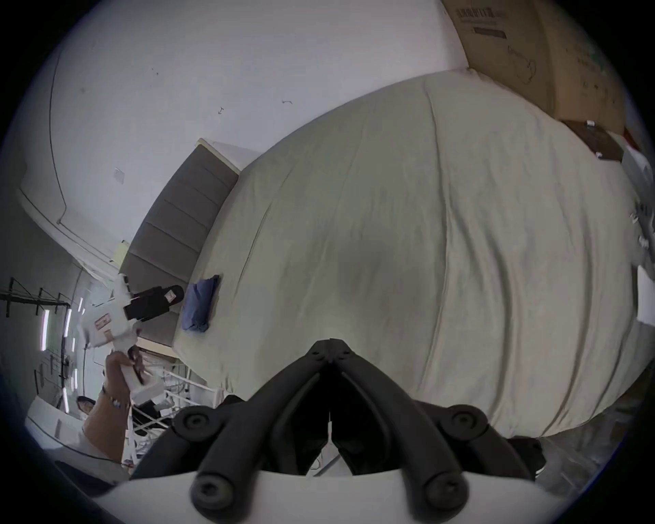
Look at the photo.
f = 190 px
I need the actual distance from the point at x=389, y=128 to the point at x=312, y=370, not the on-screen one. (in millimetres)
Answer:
Roughly 588 millimetres.
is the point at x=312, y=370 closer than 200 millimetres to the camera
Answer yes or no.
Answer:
Yes.
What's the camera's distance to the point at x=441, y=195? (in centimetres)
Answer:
Roughly 27.8 centimetres.
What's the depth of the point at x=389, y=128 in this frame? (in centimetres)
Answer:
Roughly 44.3 centimetres.
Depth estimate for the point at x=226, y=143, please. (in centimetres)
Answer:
Roughly 97.8 centimetres.
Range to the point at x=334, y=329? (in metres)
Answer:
Roughly 0.287 metres.
